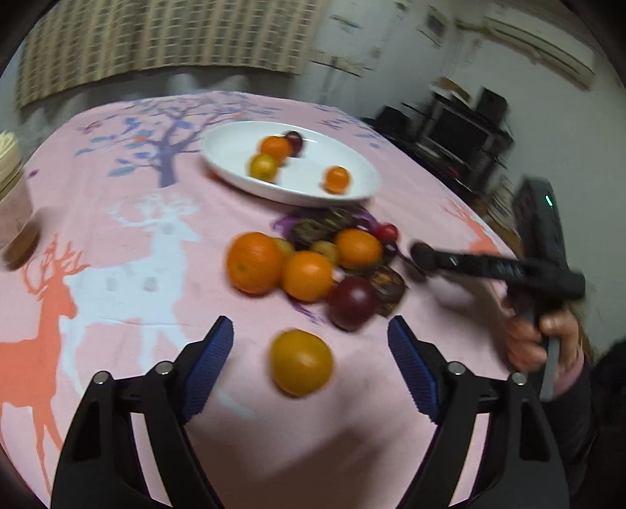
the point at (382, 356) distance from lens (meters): 0.164
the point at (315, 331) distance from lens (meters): 0.168
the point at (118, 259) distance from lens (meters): 0.156
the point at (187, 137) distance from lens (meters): 0.335
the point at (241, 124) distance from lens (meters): 0.350
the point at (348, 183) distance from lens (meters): 0.293
